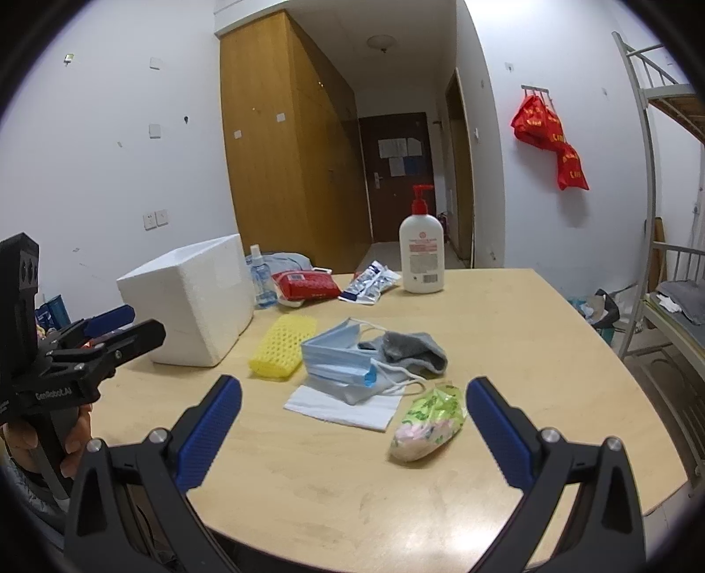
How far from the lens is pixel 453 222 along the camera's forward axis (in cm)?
324.1

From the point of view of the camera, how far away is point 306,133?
66.10 inches

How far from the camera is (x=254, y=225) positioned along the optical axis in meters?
1.854

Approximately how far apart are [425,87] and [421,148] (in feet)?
3.434

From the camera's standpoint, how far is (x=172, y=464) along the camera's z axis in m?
0.056

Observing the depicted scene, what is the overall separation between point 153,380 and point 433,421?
1.330 feet

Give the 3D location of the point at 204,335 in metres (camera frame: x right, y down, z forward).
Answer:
(-0.208, 0.049, 0.336)

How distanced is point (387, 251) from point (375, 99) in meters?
2.444

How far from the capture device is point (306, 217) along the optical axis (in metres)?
1.750

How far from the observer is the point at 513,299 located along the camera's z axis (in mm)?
432

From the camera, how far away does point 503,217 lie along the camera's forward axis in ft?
4.624

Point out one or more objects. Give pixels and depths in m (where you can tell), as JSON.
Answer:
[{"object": "white tissue", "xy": [339, 408], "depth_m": 0.261}, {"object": "grey sock", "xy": [412, 348], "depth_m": 0.298}, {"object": "yellow foam net", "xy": [284, 347]}, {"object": "small spray bottle", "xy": [260, 282], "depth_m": 0.521}, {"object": "white foam box", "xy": [194, 304], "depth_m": 0.318}, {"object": "green patterned soft packet", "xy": [430, 423], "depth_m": 0.200}]

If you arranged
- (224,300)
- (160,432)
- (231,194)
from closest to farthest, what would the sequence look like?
(160,432) < (224,300) < (231,194)

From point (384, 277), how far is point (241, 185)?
5.517ft

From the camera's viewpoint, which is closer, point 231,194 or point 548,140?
point 548,140

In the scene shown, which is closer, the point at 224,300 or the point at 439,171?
the point at 224,300

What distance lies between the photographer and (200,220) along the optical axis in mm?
1484

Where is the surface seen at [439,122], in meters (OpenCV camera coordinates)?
(1.217, -2.508, 3.065)
